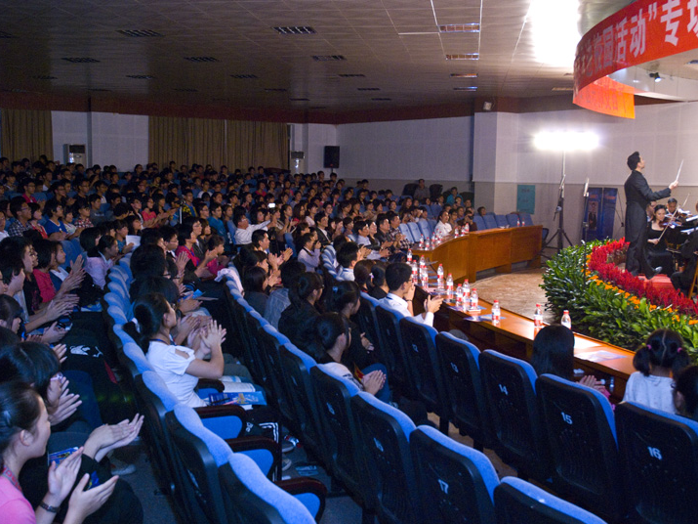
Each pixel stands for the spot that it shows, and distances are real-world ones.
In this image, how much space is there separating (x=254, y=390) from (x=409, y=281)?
1708 mm

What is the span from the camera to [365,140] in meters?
19.9

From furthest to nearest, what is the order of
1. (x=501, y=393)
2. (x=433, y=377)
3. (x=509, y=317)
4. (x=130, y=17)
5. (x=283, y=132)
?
(x=283, y=132)
(x=130, y=17)
(x=509, y=317)
(x=433, y=377)
(x=501, y=393)

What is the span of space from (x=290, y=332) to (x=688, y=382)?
227cm

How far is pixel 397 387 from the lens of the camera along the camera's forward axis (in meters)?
4.52

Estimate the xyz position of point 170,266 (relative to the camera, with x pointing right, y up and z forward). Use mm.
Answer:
(-1462, -36, 5151)

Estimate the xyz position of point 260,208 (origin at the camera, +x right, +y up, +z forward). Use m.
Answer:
(-1.36, 0.81, 9.63)

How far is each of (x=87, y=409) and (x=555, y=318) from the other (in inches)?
234

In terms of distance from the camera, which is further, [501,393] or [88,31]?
[88,31]

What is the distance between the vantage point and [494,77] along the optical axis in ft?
39.5

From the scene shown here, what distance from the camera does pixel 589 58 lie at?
6188 mm

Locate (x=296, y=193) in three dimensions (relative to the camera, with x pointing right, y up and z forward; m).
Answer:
(-1.18, 1.53, 14.07)

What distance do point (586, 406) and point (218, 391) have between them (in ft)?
6.51

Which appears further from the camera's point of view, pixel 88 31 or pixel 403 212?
pixel 403 212

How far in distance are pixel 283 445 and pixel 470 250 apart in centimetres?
801

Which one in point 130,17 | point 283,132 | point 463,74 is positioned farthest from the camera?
point 283,132

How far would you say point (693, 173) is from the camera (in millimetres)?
12405

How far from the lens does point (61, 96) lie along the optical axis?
16.4m

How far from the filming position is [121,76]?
502 inches

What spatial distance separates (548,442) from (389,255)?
16.6 ft

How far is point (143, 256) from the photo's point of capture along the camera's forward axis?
193 inches

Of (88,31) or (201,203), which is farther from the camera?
(201,203)

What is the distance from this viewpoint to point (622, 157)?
544 inches
